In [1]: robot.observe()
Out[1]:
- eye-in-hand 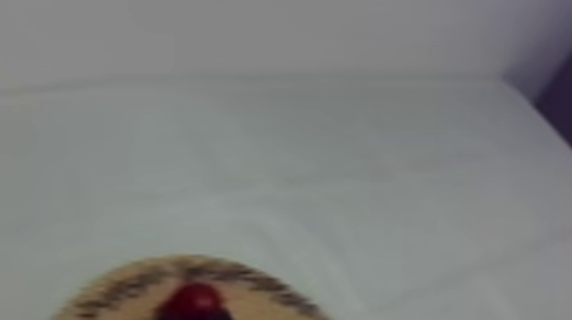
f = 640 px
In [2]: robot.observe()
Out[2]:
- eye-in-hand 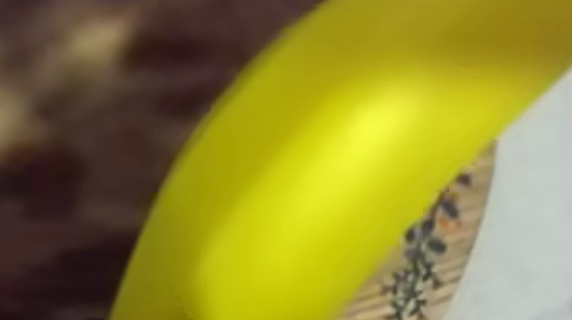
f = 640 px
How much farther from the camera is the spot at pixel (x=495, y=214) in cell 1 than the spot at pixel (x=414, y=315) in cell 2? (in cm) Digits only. 73
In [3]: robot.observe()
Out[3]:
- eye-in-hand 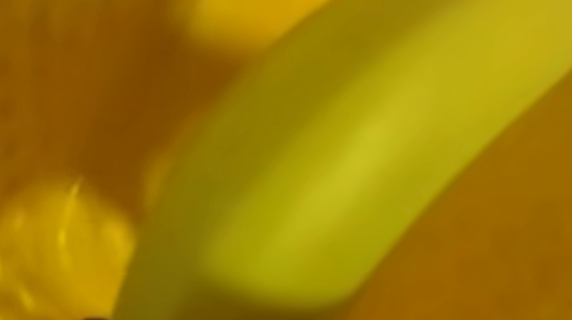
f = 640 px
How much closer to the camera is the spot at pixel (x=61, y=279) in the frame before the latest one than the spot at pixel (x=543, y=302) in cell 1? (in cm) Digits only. 62
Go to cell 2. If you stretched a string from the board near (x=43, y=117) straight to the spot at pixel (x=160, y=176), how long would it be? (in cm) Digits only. 4
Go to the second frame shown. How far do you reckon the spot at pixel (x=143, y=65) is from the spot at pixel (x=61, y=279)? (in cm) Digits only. 8
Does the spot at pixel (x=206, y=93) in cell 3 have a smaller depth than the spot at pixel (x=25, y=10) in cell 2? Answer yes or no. No
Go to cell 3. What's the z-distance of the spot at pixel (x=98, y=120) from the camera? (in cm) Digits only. 23
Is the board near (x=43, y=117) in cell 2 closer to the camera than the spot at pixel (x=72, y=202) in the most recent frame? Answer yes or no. Yes
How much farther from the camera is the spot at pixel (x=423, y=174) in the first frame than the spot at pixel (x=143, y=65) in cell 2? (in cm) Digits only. 76
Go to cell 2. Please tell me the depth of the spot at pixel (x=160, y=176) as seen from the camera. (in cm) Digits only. 21
